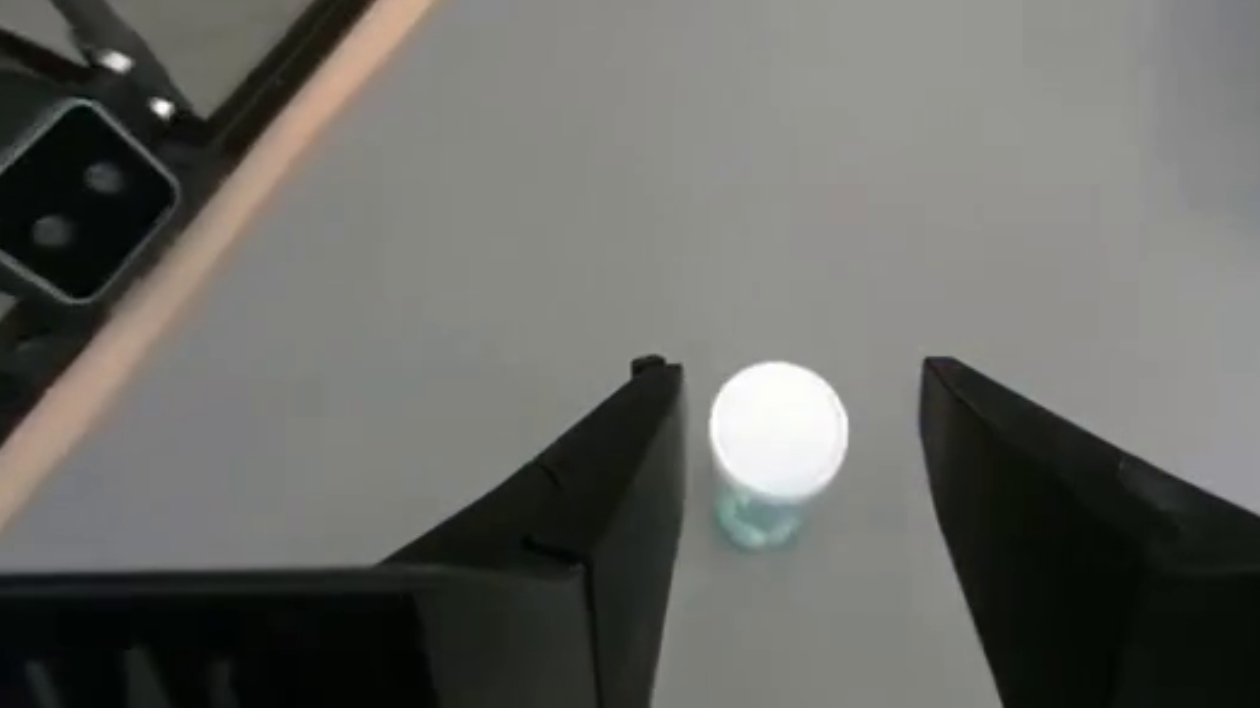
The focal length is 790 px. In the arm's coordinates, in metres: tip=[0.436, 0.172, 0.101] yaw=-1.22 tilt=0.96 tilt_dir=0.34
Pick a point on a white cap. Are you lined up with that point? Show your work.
White cap: pixel (776, 430)
Going straight down, the gripper lands at: (780, 593)
Offset right in the picture ≈ -0.004 m
Offset up in the picture ≈ 0.021 m
Picture right, in the arm's axes = (cos(yaw), sin(yaw)) = (cos(-1.22), sin(-1.22)) = (0.344, -0.939)
Picture up, in the arm's axes = (-sin(yaw), cos(yaw)) = (0.939, 0.344)
Move = offset right × picture right + offset up × picture up = -0.004 × (0.344, -0.939) + 0.021 × (0.939, 0.344) = (0.018, 0.011) m
New position = tip + move = (0.436, 0.172) + (0.018, 0.011) = (0.454, 0.183) m
Length of the move = √(0.018² + 0.011²) = 0.021 m
Lined up (within 0.02 m)? 0.021 ≥ 0.02, so no
